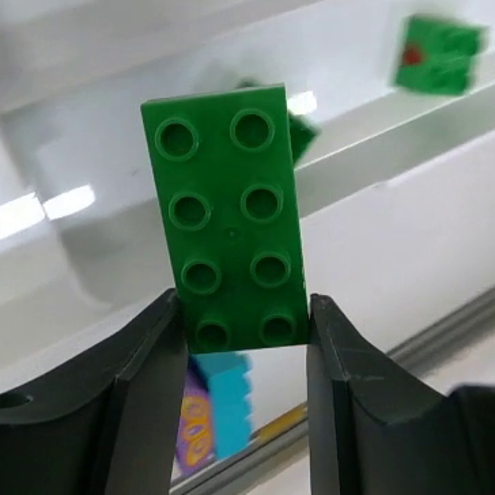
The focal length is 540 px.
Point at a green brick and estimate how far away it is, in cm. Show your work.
Pixel: (231, 219)
Endpoints: (212, 94), (244, 349)
Size in the image = sqrt((244 - 212)^2 + (349 - 94)^2) = 257 px
Actual size ≈ 6.1 cm
Depth = focal length * actual size / size in the image = 540 * 6.1 / 257 = 12.8 cm
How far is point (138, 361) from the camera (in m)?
0.09
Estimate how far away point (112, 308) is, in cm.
19.8
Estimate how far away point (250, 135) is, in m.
0.12
